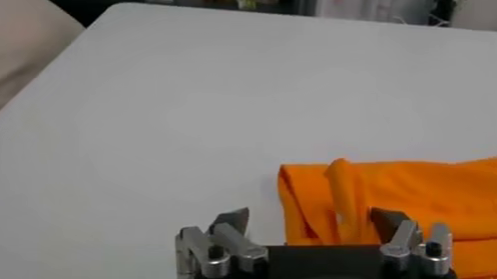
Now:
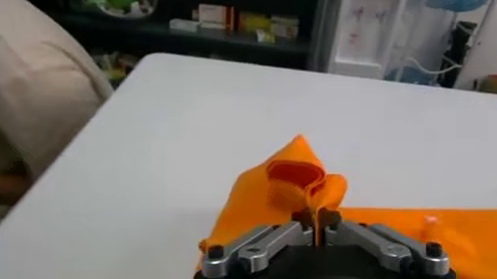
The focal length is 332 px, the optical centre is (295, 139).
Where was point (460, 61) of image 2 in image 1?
[447, 17]
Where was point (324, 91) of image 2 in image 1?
[306, 32]
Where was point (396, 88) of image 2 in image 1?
[382, 28]
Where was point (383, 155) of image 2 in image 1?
[372, 87]
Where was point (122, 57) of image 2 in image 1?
hidden
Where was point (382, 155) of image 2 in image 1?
[371, 87]
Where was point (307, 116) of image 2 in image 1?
[289, 54]
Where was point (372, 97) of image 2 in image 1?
[358, 36]
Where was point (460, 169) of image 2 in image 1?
[454, 97]
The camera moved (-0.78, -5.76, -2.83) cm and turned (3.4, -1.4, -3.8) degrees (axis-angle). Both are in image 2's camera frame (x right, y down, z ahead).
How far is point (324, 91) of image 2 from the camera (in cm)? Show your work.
Same point in image 1: (306, 32)
Lens distortion: small
Without the rotation = (306, 32) rotated by (-3.4, 1.4, 3.8) degrees = (320, 54)
Disparity in y = 54 - 91 = -37 px
Pixels from centre = 54 - 139 = -85 px
Depth = (focal length · move down - pixels from centre · move ahead) / disparity = (332 · (-5.76) - (-85) · (-2.83)) / (-37) = (-1912.32 - 240.55) / (-37) = -2152.87 / (-37) = 58.2 cm
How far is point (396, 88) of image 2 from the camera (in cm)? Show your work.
Same point in image 1: (382, 28)
Lens distortion: small
Without the rotation = (382, 28) rotated by (-3.4, 1.4, 3.8) degrees = (396, 55)
Disparity in y = 55 - 88 = -33 px
Pixels from centre = 55 - 139 = -84 px
Depth = (focal length · move down - pixels from centre · move ahead) / disparity = (332 · (-5.76) - (-84) · (-2.83)) / (-33) = (-1912.32 - 237.72) / (-33) = -2150.04 / (-33) = 65.2 cm
